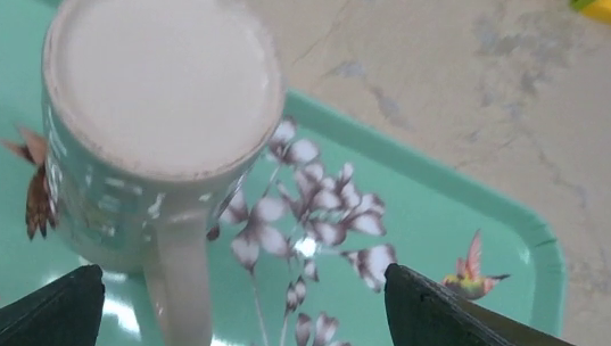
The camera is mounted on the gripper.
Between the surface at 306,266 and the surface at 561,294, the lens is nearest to the surface at 306,266.
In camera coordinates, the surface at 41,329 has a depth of 0.094 metres.
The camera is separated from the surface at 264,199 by 0.299 metres.
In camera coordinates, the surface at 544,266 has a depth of 0.367 metres.
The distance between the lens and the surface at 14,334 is 0.084 metres.
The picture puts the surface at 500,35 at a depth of 0.433 metres.
